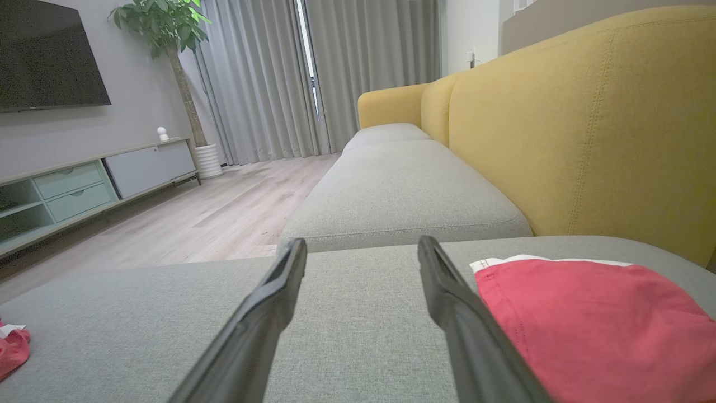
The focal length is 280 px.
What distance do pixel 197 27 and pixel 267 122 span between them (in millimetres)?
1185

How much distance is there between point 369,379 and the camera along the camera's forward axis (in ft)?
0.73

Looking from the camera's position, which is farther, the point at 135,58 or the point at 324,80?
the point at 324,80

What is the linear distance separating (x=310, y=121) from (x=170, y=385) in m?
3.60

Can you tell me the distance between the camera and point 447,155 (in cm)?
105.4

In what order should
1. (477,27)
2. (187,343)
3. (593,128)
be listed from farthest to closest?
(477,27), (593,128), (187,343)

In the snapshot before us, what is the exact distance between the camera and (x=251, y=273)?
0.41m

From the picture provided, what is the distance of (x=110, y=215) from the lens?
2278 millimetres

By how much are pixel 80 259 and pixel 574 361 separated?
2.16 metres

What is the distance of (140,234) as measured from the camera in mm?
1716

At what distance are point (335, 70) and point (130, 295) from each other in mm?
3453

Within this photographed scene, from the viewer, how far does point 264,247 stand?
1.33 meters

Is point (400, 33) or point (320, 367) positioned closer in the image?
point (320, 367)

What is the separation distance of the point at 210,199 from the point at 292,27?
224.7 centimetres

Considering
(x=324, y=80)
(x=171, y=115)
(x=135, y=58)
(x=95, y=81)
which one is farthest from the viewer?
(x=324, y=80)

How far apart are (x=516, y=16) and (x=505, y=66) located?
81.2cm

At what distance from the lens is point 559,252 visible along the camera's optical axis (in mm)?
378

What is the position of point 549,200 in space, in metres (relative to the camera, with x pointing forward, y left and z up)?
(0.539, -0.378, 0.048)

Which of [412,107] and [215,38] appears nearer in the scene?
[412,107]

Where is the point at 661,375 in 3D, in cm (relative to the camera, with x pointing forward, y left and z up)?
(16.5, -19.5, -9.7)

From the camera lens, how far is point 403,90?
8.234 feet

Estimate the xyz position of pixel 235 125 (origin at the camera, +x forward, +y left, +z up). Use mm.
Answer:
(3599, 1613, 1295)

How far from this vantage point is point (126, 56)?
2.42 meters
